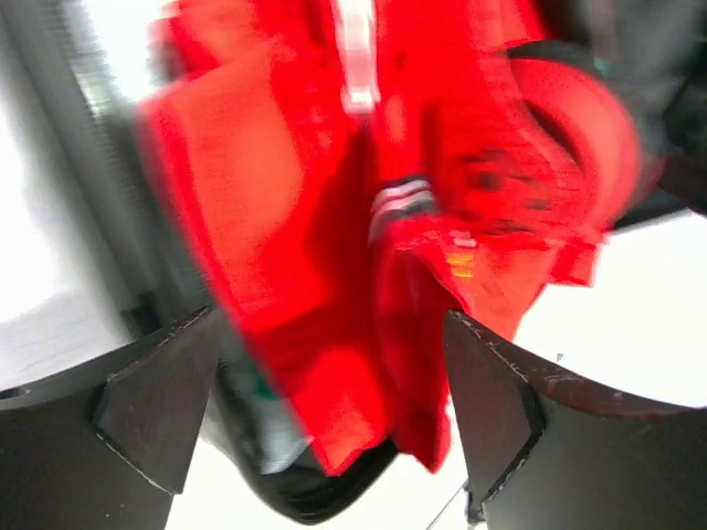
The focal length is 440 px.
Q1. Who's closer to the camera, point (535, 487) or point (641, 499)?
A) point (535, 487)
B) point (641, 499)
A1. B

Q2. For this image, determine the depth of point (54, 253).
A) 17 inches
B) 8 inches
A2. B

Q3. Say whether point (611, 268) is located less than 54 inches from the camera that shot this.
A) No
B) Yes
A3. B

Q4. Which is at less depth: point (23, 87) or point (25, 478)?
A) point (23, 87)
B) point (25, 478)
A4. B

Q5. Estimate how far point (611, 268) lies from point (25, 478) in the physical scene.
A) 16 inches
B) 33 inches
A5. B

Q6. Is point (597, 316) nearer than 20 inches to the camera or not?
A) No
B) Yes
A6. A

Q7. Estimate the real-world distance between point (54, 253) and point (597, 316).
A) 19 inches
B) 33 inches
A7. B

